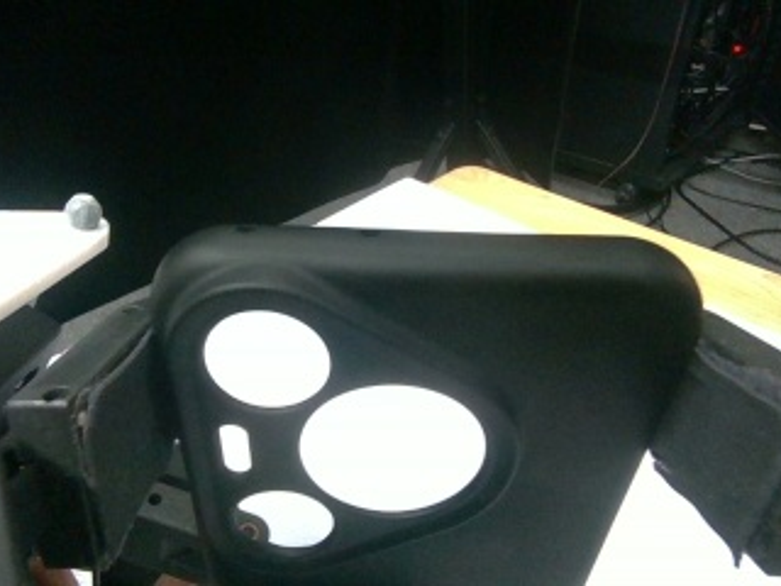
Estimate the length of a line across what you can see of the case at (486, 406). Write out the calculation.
Real size ≈ 7.3 cm
Opposite edges: (179, 406), (665, 406)
Size in pixels = 665 − 179 = 486 px
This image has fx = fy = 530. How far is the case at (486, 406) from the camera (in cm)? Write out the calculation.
Depth = focal length × real size ÷ size in pixels = 530 × 7.3 ÷ 486 = 8.0 cm
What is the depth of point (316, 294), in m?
0.071
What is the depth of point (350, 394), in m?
0.078
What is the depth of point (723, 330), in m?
0.078
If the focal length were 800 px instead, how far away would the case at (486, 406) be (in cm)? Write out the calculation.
Depth = focal length × real size ÷ size in pixels = 800 × 7.3 ÷ 486 = 12.0 cm
